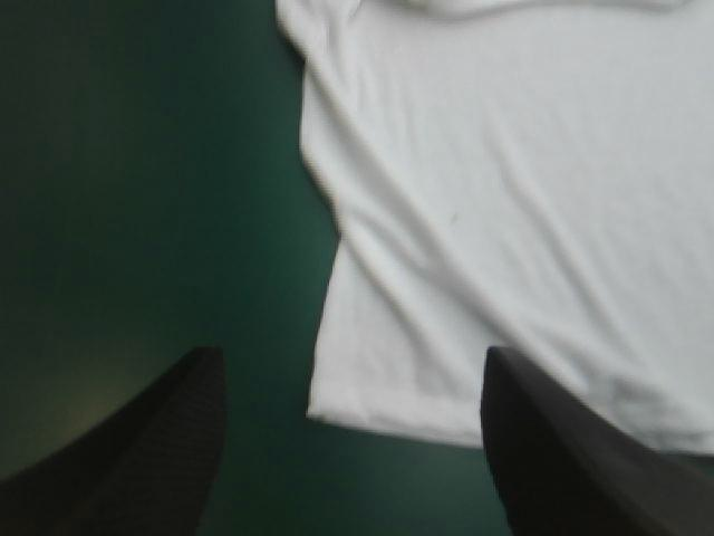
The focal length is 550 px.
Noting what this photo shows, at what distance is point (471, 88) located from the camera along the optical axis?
37.6 cm

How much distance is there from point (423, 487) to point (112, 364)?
0.19 meters

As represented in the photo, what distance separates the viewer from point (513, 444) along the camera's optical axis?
0.10 m

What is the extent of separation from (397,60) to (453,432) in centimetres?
24.4

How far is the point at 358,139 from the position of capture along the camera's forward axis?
0.36m

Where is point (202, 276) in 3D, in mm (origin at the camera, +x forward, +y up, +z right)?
(339, -22, -92)

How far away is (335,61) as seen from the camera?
14.95 inches

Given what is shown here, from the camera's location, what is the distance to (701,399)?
323mm

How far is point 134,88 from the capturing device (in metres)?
0.37

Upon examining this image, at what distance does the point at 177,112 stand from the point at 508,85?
0.22 meters

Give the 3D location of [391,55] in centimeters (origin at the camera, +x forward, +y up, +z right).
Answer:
(38.2, 12.8, 2.7)

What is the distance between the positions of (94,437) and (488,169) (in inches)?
11.98

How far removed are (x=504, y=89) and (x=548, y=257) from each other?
0.394 ft

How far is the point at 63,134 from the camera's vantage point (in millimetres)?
359

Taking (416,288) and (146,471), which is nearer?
(146,471)

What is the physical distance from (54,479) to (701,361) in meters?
0.36

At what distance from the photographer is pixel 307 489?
311mm

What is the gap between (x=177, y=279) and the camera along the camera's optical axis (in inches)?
13.30

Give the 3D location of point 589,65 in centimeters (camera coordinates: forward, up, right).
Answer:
(38.3, 12.1, 16.3)

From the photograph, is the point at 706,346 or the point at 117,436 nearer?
the point at 117,436

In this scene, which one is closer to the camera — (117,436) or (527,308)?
(117,436)
